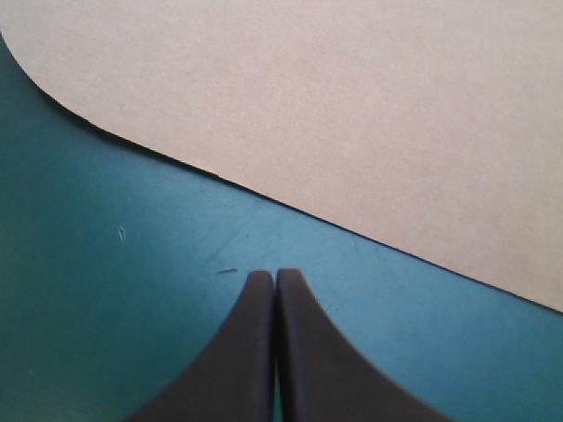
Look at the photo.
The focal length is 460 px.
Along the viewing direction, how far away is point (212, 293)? ~8.0 inches
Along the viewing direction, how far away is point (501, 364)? ~7.9 inches
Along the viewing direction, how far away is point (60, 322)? ~7.8 inches
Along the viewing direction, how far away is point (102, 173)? ~8.6 inches
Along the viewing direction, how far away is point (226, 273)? ~8.1 inches
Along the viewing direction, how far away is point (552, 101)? ~9.3 inches
